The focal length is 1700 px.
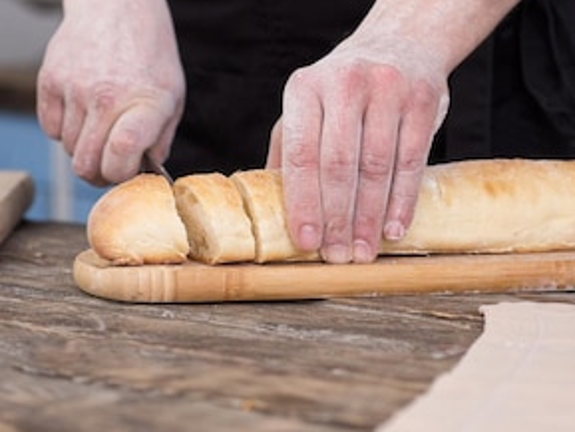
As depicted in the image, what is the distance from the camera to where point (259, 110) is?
1668mm

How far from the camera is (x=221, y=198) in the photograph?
4.05 feet

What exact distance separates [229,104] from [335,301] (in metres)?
0.53

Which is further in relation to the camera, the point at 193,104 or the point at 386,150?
the point at 193,104

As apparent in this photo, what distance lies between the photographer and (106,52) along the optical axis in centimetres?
144

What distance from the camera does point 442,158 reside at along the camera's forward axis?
5.20 ft

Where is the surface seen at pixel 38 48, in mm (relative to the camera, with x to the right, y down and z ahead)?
(-586, -394, 4043)

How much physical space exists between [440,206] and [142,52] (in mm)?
322

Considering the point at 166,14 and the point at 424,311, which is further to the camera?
the point at 166,14

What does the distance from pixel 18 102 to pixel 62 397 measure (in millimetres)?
2352

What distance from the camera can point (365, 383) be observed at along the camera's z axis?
91cm

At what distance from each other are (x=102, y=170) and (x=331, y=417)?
0.63m

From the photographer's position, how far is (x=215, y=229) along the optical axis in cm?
121

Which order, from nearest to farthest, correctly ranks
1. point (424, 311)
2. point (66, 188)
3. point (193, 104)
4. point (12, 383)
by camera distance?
1. point (12, 383)
2. point (424, 311)
3. point (193, 104)
4. point (66, 188)

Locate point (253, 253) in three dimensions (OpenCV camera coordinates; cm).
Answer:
(-2, 3, 121)

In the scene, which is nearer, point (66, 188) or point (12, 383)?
point (12, 383)

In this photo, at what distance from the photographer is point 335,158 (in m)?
1.17

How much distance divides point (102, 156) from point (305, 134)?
30cm

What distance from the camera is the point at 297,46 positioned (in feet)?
5.39

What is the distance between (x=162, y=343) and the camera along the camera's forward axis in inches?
40.6

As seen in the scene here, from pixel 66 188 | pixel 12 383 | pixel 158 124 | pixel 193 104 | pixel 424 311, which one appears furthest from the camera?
pixel 66 188

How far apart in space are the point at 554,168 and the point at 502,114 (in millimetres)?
290
